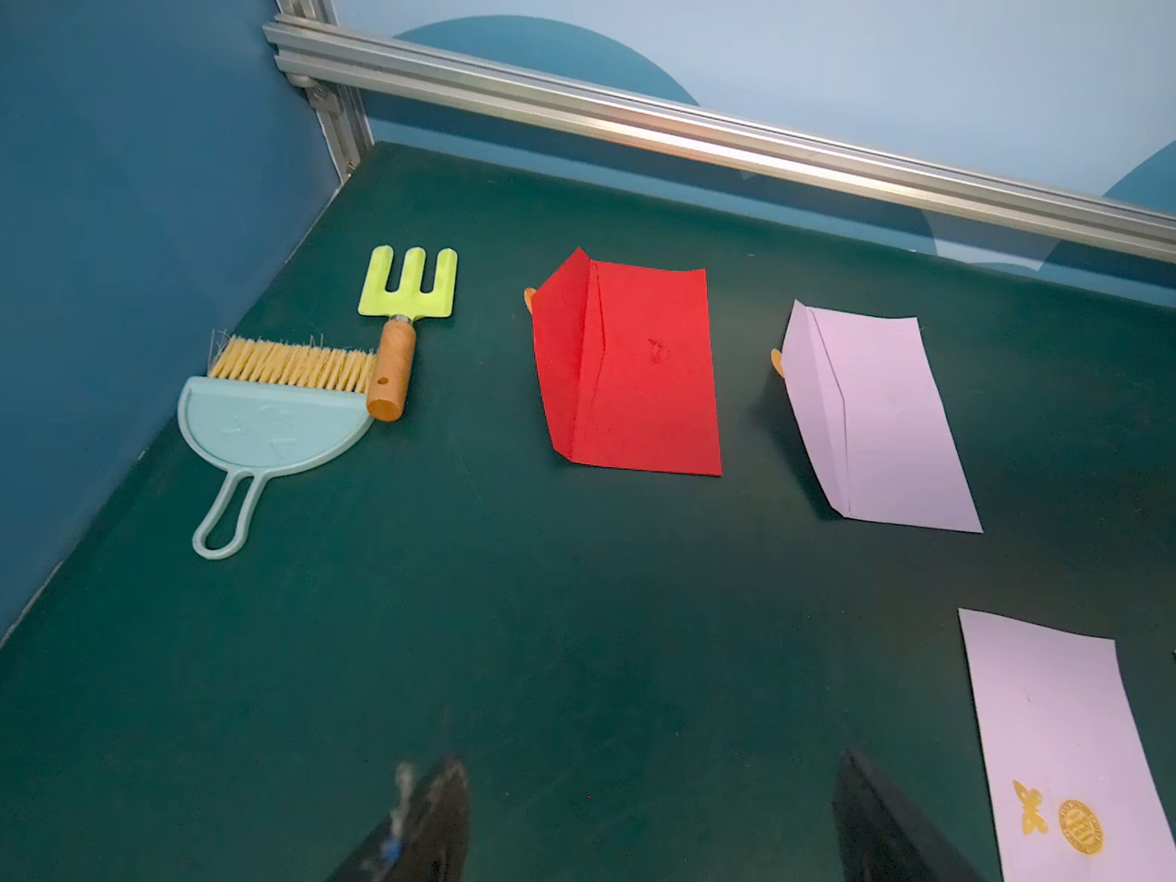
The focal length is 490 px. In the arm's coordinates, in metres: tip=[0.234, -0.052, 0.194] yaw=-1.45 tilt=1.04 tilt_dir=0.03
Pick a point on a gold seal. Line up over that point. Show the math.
Gold seal: at (1080, 825)
Where the gripper would land: (598, 794)
Gap right in the image ≈ 0.271 m
Gap up in the image ≈ -0.014 m
Image right, in the arm's axes = (cos(yaw), sin(yaw)) = (cos(-1.45), sin(-1.45)) = (0.121, -0.993)
Image up, in the arm's axes = (-sin(yaw), cos(yaw)) = (0.993, 0.121)
Move = gap right · image right + gap up · image up = 0.271 · (0.121, -0.993) + (-0.014) · (0.993, 0.121) = (0.019, -0.271) m
New position = tip + move = (0.234, -0.052) + (0.019, -0.271) = (0.253, -0.323) m
Distance to move = √(0.019² + (-0.271)²) = 0.272 m
Lined up before the move (within 0.02 m)? 0.272 ≥ 0.02, so no
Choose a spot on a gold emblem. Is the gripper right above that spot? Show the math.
Gold emblem: at (1031, 797)
Where the gripper would land: (598, 794)
Gap right in the image ≈ 0.246 m
Gap up in the image ≈ -0.002 m
Image right, in the arm's axes = (cos(yaw), sin(yaw)) = (cos(-1.45), sin(-1.45)) = (0.121, -0.993)
Image up, in the arm's axes = (-sin(yaw), cos(yaw)) = (0.993, 0.121)
Move = gap right · image right + gap up · image up = 0.246 · (0.121, -0.993) + (-0.002) · (0.993, 0.121) = (0.028, -0.245) m
New position = tip + move = (0.234, -0.052) + (0.028, -0.245) = (0.262, -0.297) m
Distance to move = √(0.028² + (-0.245)²) = 0.247 m
Lined up (within 0.02 m)? 0.247 ≥ 0.02, so no
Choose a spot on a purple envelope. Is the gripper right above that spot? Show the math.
Purple envelope: at (860, 381)
Where the gripper would land: (598, 794)
Gap right in the image ≈ 0.207 m
Gap up in the image ≈ 0.282 m
Image right, in the arm's axes = (cos(yaw), sin(yaw)) = (cos(-1.45), sin(-1.45)) = (0.121, -0.993)
Image up, in the arm's axes = (-sin(yaw), cos(yaw)) = (0.993, 0.121)
Move = gap right · image right + gap up · image up = 0.207 · (0.121, -0.993) + 0.282 · (0.993, 0.121) = (0.305, -0.171) m
New position = tip + move = (0.234, -0.052) + (0.305, -0.171) = (0.539, -0.223) m
Distance to move = √(0.305² + (-0.171)²) = 0.350 m
Lined up (within 0.02 m)? 0.350 ≥ 0.02, so no
